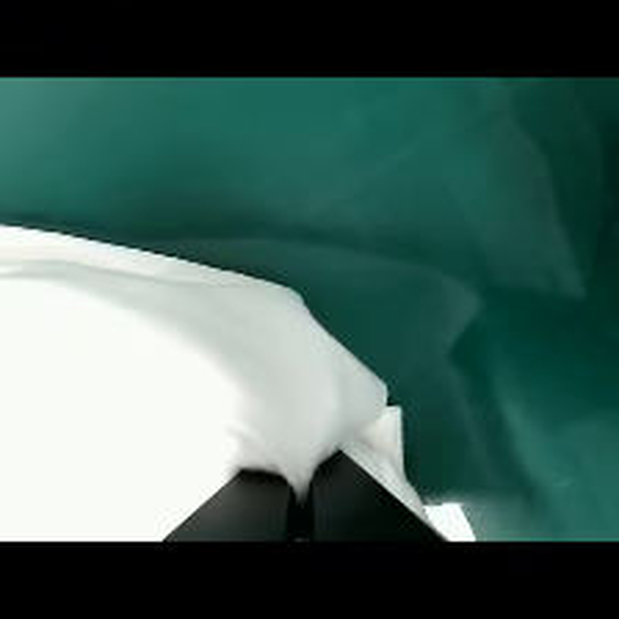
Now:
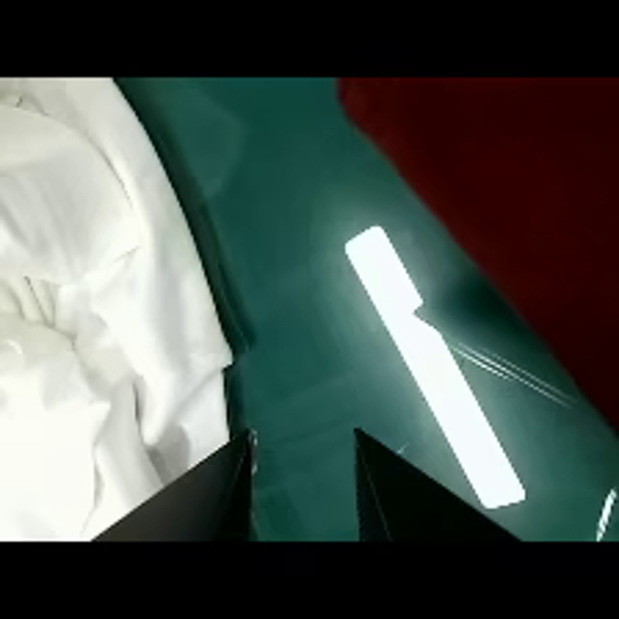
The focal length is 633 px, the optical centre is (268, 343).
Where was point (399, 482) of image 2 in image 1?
on the gripper
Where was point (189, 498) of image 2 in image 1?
on the gripper
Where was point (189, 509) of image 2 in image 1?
on the gripper
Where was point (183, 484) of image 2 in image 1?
on the gripper
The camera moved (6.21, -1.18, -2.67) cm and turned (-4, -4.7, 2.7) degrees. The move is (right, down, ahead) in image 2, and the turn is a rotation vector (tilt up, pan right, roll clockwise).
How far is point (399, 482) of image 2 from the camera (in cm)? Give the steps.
Match in image 1: it moves with the camera, so can't triangulate
Estimated depth ≈ 12.9 cm
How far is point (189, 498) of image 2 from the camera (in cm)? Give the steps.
Match in image 1: it moves with the camera, so can't triangulate
Estimated depth ≈ 12.5 cm
